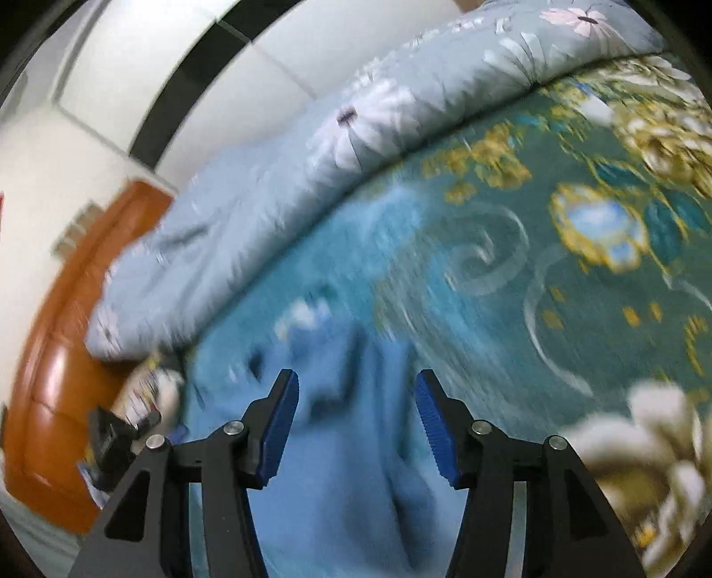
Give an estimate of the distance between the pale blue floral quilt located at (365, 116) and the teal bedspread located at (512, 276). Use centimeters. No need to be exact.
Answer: 29
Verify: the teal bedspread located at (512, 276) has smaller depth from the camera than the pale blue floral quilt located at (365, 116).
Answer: Yes.
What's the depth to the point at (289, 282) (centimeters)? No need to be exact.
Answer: 38
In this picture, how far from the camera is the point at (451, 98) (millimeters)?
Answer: 246
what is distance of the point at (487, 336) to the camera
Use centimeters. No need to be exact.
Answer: 17
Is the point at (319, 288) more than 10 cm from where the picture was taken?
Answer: Yes.
